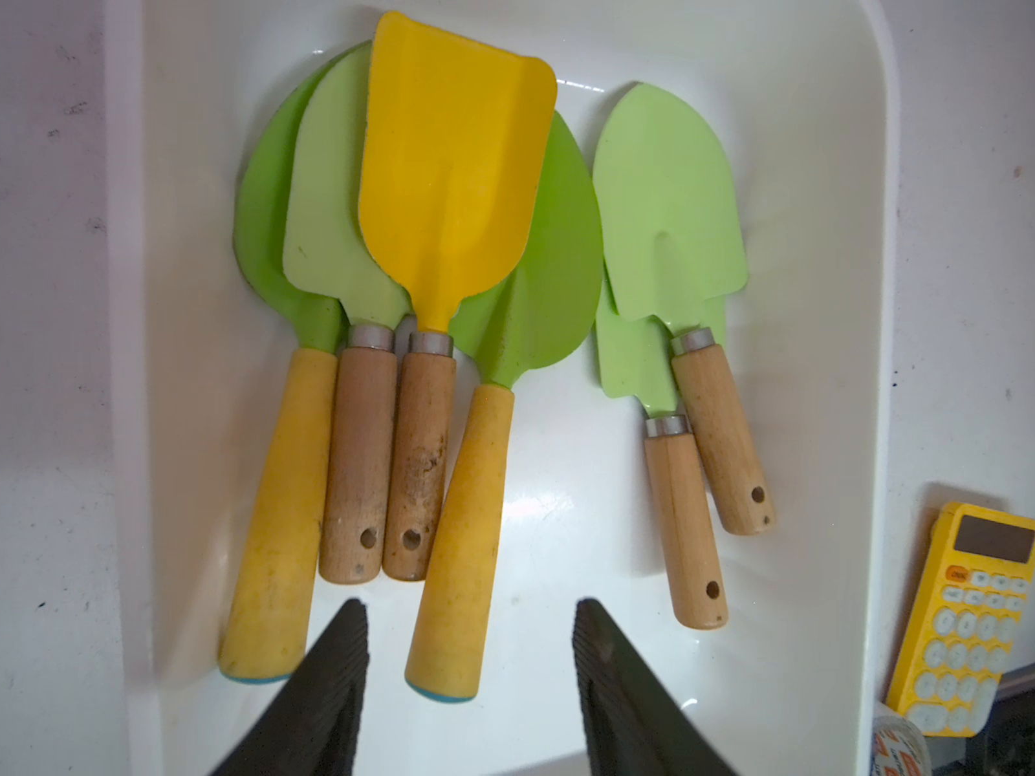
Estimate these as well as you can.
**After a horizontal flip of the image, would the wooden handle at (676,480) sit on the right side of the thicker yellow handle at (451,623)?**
no

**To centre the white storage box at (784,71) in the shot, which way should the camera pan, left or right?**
right

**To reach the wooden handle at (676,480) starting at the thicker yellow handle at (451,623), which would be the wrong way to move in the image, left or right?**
left

